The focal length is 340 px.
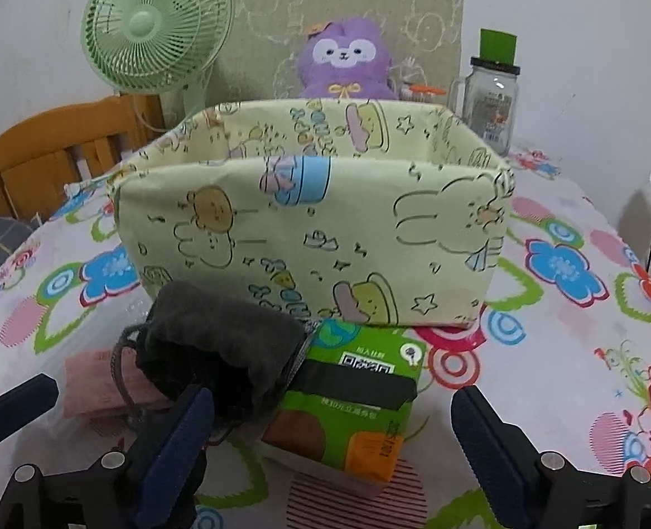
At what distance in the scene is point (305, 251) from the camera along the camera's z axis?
0.16 metres

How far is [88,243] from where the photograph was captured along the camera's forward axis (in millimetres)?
289

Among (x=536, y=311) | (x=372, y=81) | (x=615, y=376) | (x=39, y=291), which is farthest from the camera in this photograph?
(x=372, y=81)

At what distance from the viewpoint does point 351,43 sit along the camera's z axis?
1.423 feet

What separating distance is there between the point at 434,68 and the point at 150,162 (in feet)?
1.66

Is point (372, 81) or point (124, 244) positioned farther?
point (372, 81)

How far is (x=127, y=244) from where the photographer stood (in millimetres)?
160

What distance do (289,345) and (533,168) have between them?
0.44m

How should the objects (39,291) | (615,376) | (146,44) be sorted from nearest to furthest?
(615,376), (39,291), (146,44)

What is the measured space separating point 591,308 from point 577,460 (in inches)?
5.02

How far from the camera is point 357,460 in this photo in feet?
0.36

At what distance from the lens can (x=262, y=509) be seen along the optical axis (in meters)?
0.11

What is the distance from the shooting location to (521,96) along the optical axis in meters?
0.49

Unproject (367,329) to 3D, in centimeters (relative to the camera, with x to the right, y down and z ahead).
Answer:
(2.0, 3.1, 16.0)

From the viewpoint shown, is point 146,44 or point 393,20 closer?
point 146,44

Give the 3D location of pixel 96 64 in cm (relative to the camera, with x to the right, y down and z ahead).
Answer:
(-31.8, -29.0, 34.2)

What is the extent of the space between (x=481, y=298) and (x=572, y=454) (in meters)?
0.10

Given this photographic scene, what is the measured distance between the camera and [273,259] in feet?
0.54

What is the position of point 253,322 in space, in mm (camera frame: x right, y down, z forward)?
(-32, 25, 149)

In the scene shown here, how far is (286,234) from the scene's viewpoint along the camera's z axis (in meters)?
0.15

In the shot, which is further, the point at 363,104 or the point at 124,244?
the point at 363,104

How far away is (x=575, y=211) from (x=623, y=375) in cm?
23.5

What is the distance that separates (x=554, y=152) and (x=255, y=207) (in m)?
0.64
